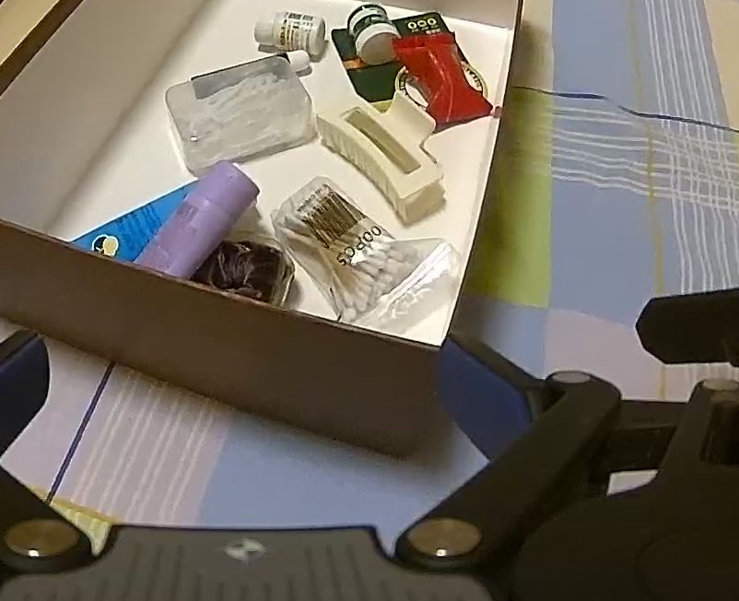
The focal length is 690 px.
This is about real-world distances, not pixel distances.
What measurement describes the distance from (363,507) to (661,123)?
32.6cm

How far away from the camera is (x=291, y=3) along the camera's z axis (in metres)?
0.496

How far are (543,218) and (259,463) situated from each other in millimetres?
213

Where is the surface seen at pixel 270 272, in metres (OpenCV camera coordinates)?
(-0.048, -0.014, 0.335)

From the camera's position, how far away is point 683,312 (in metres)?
0.161

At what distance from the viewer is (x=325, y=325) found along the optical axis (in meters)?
0.233

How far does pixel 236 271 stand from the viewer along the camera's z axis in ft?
1.128

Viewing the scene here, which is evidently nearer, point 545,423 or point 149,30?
point 545,423

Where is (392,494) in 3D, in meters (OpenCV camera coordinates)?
(0.013, 0.092, 0.317)

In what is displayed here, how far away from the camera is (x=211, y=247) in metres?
0.341

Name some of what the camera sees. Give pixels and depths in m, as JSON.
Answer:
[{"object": "box", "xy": [165, 323], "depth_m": 0.272}]

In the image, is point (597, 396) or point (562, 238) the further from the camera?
point (562, 238)

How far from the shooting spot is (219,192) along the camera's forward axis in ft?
1.119

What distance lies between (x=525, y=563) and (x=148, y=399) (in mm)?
299

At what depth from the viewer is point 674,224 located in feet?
1.317

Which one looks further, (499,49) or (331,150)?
(499,49)

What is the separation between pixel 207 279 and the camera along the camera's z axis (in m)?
0.348

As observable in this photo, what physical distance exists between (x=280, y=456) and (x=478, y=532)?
0.267 meters
